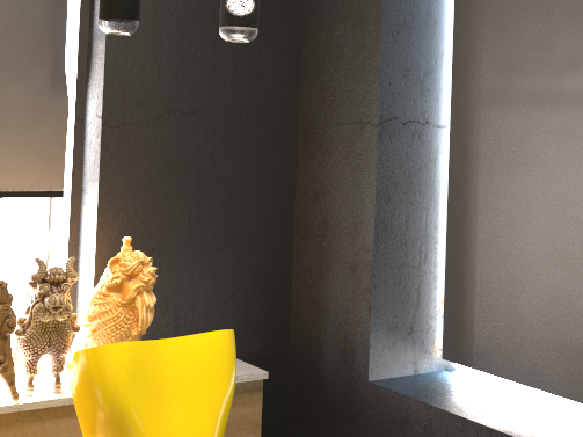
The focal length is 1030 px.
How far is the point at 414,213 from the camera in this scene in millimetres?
5034

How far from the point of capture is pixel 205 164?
5147 millimetres

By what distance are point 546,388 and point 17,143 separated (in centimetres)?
264

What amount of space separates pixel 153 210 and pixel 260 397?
1.02 m

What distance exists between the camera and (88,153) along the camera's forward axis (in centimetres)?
495

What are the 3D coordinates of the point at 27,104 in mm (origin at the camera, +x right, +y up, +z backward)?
(-1242, 534, -4830)

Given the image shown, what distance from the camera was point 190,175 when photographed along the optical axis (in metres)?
5.11

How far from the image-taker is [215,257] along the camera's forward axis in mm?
5233

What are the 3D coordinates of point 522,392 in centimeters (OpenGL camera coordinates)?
(107, -79, -486)

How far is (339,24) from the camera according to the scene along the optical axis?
5.10 metres

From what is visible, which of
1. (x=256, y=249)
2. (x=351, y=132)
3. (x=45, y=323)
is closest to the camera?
(x=45, y=323)

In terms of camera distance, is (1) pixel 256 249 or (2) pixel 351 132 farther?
(1) pixel 256 249

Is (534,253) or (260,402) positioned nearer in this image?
(534,253)

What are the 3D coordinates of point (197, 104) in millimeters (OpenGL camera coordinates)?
(-467, 563, -5085)

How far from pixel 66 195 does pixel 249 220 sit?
0.93 metres

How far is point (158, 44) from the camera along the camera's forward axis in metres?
4.93

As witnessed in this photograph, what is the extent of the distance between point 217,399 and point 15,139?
1.66 meters

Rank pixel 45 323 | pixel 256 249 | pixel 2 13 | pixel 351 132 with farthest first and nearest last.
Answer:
pixel 256 249, pixel 351 132, pixel 2 13, pixel 45 323

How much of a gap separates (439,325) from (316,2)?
1752mm

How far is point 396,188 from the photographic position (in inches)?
195

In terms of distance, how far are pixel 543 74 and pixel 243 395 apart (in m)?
2.03

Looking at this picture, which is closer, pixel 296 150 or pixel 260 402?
pixel 260 402

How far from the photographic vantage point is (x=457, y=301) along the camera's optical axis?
16.6ft
